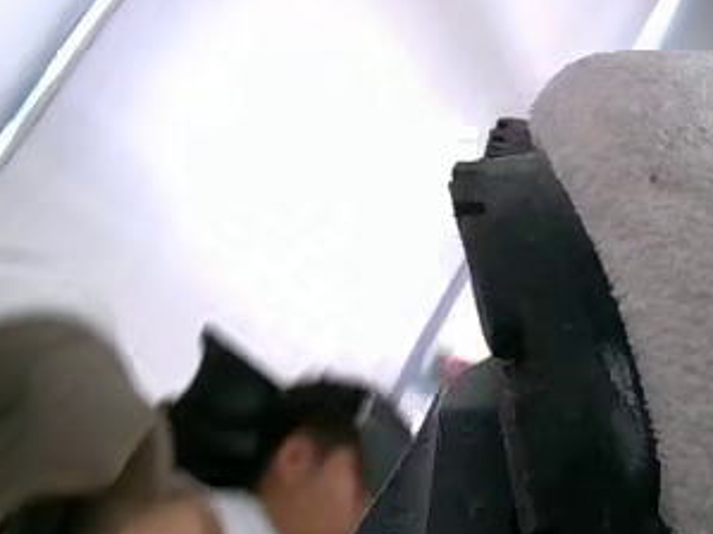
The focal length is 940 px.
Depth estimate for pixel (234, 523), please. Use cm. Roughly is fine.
Maybe 114 cm.
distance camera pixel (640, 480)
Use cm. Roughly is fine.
6 cm or so.
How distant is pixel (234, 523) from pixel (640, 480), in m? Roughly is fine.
I'd say 1.13 m.
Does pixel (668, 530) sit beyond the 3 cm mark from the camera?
Yes
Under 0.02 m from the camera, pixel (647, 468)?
No
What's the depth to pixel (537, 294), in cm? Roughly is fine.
Close to 7 cm.
